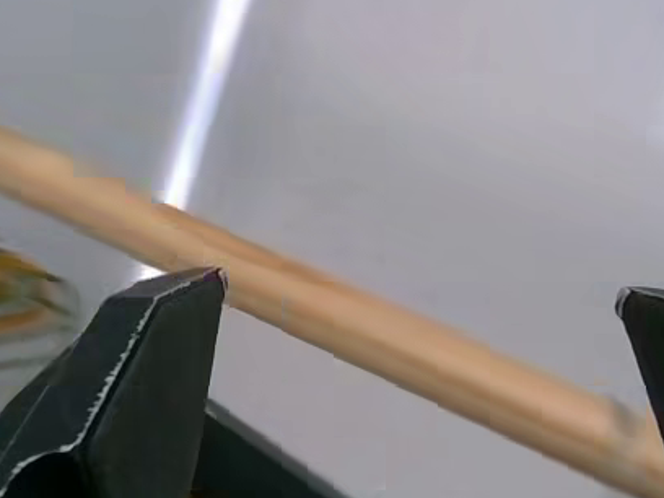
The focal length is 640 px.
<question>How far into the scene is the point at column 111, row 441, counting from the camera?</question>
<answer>Its depth is about 2.5 in.</answer>
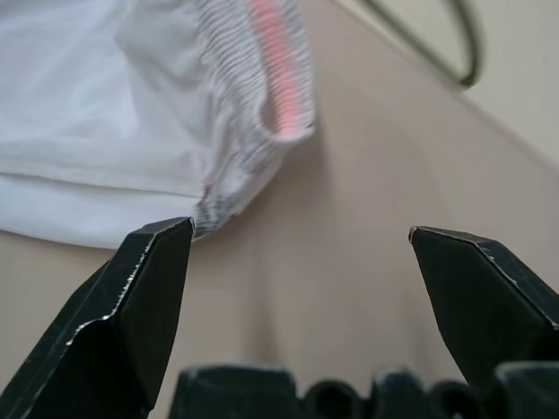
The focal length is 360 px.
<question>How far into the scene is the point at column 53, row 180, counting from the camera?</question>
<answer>Its depth is about 7.7 in.</answer>
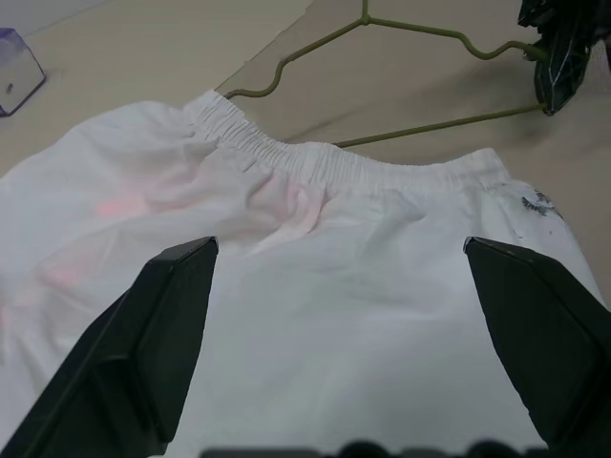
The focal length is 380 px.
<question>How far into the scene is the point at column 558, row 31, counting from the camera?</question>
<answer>Its depth is about 10.7 in.</answer>
